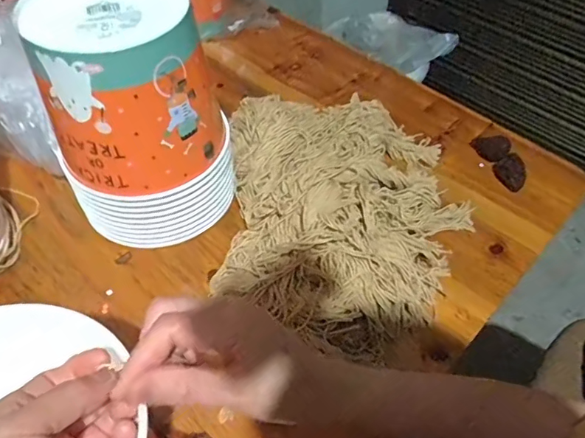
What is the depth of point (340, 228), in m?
0.452
